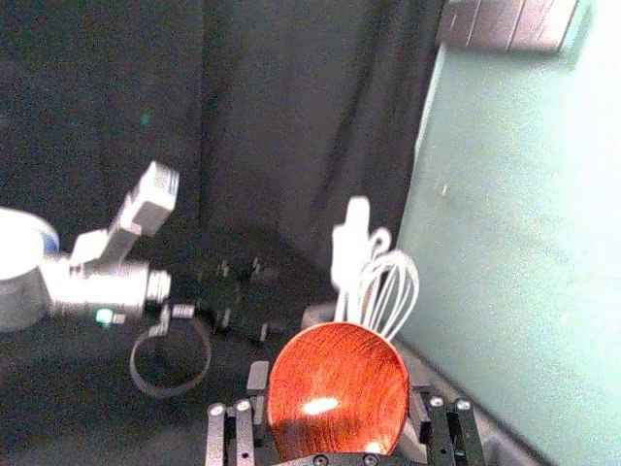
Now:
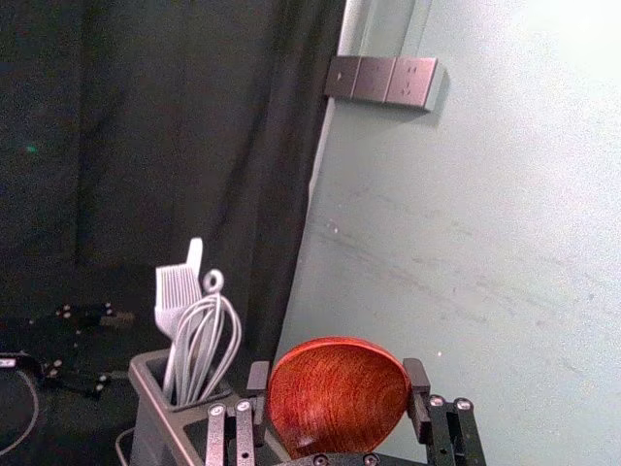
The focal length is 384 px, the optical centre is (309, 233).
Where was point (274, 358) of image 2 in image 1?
hidden
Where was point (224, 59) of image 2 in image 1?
[333, 15]
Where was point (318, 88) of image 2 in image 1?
[429, 36]
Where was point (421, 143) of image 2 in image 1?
[552, 90]
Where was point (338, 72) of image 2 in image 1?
[453, 16]
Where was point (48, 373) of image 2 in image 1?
[220, 321]
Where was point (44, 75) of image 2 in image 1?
[173, 48]
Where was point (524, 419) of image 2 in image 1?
out of view
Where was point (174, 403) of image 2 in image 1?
hidden
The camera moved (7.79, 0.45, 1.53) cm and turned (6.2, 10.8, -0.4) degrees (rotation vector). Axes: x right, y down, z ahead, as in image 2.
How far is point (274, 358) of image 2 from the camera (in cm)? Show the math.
In image 1: hidden, so can't triangulate
Depth by eye: about 104.5 cm
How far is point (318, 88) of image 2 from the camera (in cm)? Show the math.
In image 1: (429, 36)
Lens distortion: small
Without the rotation = (429, 36) rotated by (-6.2, -10.8, 0.4) degrees = (351, 93)
Parallax in x = 351 - 318 = 33 px
Pixels from centre = 351 - 309 = 42 px
Depth = (focal length * move right - pixels from centre * move ahead) / parallax = (384 * 7.79 - 42 * 1.53) / 33 = (2991.36 - 64.26) / 33 = 2927.1 / 33 = 88.7 cm
